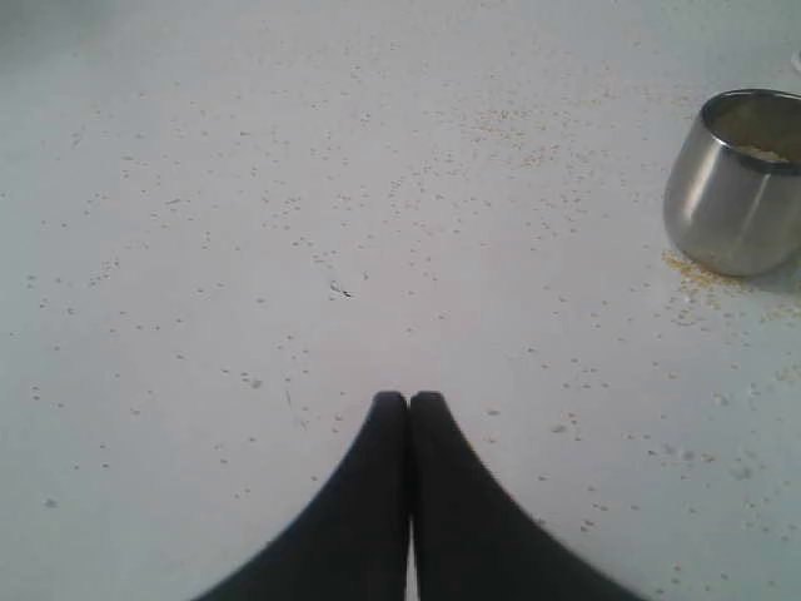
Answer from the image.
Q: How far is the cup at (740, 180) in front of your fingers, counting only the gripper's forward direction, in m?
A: 0.178
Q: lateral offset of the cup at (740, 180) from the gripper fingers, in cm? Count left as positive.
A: -15.3
